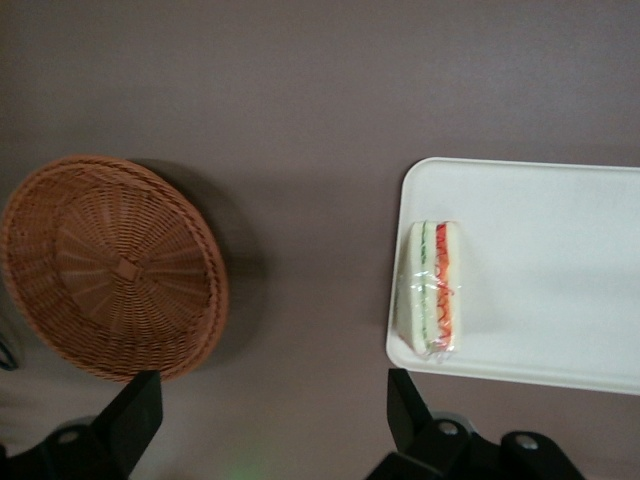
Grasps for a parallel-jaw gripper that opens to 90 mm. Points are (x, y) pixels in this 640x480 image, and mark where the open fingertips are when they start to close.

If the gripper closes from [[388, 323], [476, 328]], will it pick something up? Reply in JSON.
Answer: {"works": true}

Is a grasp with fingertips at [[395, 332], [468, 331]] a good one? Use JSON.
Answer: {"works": true}

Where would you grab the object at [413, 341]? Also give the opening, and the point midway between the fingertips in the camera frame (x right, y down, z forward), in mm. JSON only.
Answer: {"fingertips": [[393, 329], [473, 313]], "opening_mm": 83, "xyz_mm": [115, 80, 405]}

